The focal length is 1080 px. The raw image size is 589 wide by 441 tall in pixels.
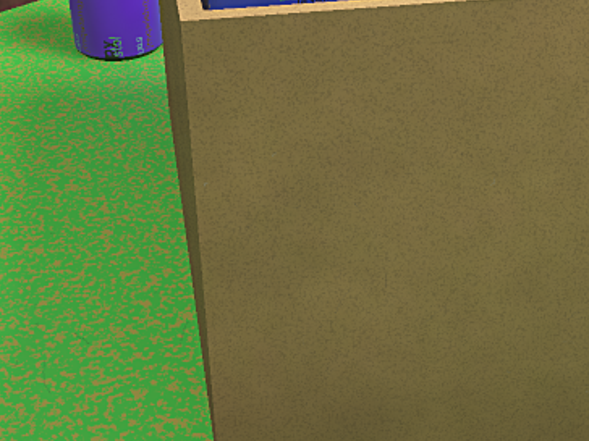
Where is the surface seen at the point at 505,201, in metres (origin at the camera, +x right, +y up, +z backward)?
(0.082, 0.008, -0.415)

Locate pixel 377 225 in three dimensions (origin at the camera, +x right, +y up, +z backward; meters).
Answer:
(0.032, -0.002, -0.412)

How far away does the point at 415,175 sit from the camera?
40.3 centimetres

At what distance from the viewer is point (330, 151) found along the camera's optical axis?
1.286 ft

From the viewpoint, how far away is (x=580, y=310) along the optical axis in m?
0.450

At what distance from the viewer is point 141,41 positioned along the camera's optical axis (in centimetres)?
88.7

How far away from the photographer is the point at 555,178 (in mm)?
414

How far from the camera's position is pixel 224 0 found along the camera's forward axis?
2.034 ft

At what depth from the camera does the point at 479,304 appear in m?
0.440

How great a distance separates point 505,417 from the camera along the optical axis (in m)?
0.475

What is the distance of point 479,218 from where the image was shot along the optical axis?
418 millimetres
